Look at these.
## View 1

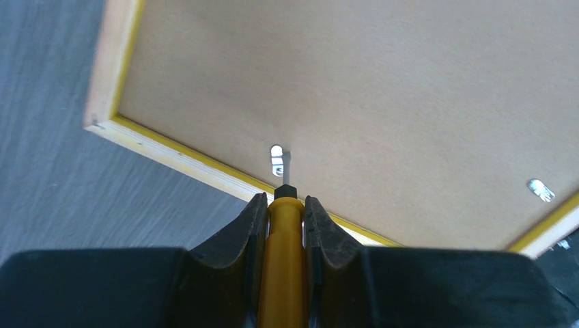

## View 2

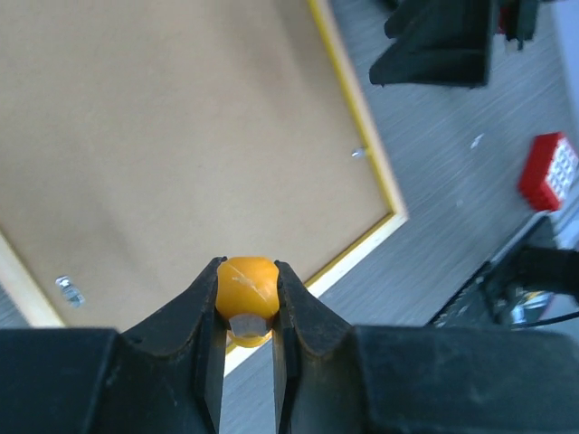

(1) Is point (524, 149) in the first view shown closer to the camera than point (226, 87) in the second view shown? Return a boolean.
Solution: True
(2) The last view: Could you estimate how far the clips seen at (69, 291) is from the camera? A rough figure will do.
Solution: Roughly 247 mm.
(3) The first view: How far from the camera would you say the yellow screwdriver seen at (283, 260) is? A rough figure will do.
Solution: Roughly 101 mm.
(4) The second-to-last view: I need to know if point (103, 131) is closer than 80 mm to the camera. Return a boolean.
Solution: False
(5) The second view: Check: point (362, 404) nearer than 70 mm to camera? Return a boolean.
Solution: True
